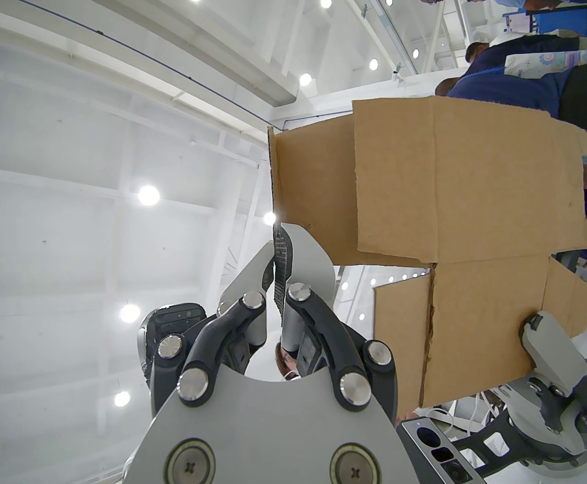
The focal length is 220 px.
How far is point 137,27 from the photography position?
7.932 ft

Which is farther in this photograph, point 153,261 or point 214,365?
point 153,261

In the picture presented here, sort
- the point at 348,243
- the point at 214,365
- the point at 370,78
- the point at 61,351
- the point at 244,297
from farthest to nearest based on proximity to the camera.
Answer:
the point at 370,78 → the point at 61,351 → the point at 348,243 → the point at 244,297 → the point at 214,365

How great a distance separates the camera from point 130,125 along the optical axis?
9.376ft

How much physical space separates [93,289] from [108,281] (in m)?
0.197

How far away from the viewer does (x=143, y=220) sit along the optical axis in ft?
10.457

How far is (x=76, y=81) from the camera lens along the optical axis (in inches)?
95.68

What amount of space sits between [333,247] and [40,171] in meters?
3.743

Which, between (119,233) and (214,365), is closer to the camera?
(214,365)

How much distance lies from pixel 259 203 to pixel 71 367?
3682mm

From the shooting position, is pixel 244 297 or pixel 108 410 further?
pixel 108 410

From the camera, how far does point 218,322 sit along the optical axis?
3.10 inches

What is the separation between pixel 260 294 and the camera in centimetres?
8.8

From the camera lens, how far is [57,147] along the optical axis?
8.101 feet

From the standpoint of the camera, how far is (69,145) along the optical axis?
8.330 feet

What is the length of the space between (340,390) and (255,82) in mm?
4019

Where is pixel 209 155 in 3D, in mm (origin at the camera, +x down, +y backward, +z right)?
(-1257, -3518, -1199)

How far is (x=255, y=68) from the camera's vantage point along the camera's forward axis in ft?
9.868

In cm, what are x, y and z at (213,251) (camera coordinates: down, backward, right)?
(30.8, -378.6, -122.1)

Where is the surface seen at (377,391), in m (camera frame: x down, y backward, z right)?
(0.046, -0.062, 0.027)

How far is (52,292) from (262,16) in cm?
476.1

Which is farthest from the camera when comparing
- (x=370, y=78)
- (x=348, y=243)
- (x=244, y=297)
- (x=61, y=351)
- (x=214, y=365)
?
(x=370, y=78)

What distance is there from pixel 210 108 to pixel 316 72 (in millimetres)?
1914
